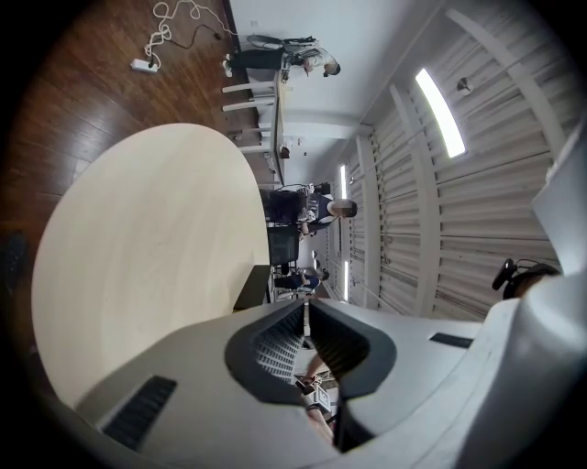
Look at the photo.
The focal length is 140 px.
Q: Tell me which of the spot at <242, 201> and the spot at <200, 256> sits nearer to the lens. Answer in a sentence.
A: When the spot at <242, 201> and the spot at <200, 256> are compared by distance to the camera, the closer is the spot at <200, 256>.
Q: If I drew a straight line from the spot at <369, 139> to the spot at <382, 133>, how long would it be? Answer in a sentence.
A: The estimated distance from the spot at <382, 133> to the spot at <369, 139> is 0.46 metres.
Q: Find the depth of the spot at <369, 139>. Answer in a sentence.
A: The depth at the spot at <369, 139> is 2.86 metres.
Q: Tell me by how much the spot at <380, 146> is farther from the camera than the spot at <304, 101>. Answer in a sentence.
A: The additional distance from the camera to the spot at <380, 146>, beyond the spot at <304, 101>, is 0.39 metres.
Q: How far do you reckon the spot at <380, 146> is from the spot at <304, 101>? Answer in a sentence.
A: The vector from the spot at <380, 146> to the spot at <304, 101> has a length of 1.87 metres.
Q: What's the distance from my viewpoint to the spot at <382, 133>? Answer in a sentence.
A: The z-distance from the camera to the spot at <382, 133> is 2.42 metres.
